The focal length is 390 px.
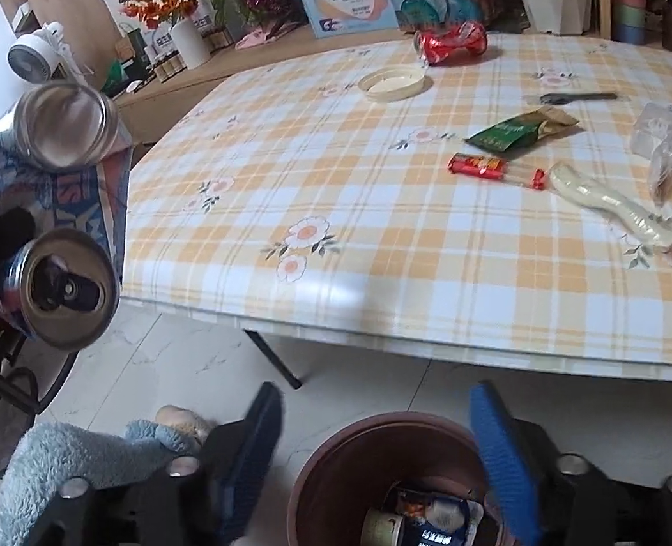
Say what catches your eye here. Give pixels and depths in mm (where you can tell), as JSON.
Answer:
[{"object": "pale marble-look floor", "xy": [172, 349], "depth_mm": 1014}, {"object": "small desk fan", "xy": [35, 52]}]

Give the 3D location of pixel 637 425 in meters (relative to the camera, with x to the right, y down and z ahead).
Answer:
(0.541, 0.274, 0.518)

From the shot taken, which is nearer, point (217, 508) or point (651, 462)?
point (217, 508)

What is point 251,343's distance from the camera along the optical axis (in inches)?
36.80

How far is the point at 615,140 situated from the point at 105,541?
0.445 m

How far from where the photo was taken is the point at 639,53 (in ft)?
1.374

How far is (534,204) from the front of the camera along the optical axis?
281mm

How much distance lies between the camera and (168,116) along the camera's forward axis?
136.7 cm

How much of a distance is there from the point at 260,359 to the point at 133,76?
1554mm

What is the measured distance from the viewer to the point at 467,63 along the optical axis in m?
0.492

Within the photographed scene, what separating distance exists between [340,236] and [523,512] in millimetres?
274

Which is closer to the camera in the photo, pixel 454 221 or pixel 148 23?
pixel 454 221

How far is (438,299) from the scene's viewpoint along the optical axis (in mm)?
258

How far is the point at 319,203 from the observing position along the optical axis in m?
0.364

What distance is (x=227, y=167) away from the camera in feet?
1.574

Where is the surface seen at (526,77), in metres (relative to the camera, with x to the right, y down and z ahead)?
(0.238, -0.259, 0.423)

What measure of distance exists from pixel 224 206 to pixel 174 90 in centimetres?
109.3

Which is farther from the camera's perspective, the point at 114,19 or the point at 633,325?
the point at 114,19
